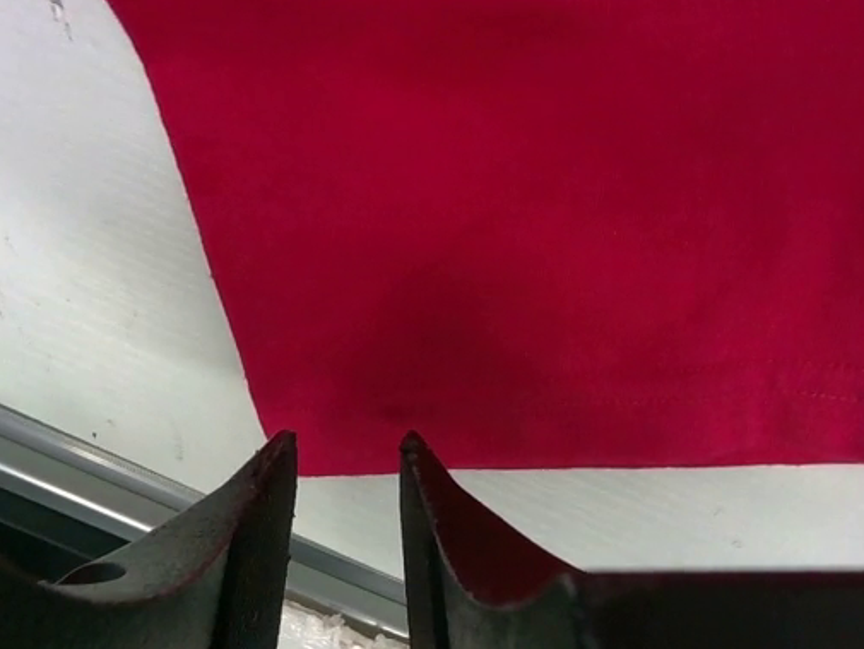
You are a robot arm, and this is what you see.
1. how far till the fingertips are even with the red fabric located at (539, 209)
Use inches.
It's 1.1 inches.
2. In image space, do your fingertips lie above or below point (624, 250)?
In the picture, the fingertips are below point (624, 250).
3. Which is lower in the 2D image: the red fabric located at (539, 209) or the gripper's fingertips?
In the 2D image, the gripper's fingertips appear lower than the red fabric located at (539, 209).
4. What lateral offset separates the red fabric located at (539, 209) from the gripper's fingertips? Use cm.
From here, 4.0 centimeters to the right.
